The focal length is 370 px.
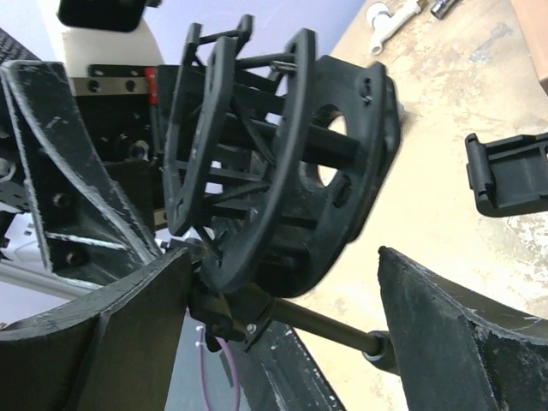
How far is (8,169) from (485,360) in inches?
12.69

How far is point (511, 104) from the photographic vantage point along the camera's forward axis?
38.7 centimetres

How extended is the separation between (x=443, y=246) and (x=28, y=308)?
37.52 inches

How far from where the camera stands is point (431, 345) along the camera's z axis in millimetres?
96

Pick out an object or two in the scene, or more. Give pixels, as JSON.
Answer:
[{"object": "mount", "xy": [276, 171]}]

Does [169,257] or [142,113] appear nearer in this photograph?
[169,257]

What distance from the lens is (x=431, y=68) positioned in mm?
507

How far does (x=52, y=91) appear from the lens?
161mm

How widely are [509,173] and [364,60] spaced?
0.483 metres

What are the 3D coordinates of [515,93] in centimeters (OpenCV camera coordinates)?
(26.0, -12.0, 38.9)

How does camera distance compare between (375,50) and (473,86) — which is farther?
(375,50)

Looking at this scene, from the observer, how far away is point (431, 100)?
0.480 metres

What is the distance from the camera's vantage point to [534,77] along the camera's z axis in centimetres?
38.0

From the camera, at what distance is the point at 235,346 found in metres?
0.559

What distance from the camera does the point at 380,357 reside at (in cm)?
22.8

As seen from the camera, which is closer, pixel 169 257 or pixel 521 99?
pixel 169 257

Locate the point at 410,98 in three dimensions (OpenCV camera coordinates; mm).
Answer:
(191, -150, 513)

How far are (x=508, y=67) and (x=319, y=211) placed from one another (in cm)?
41.0
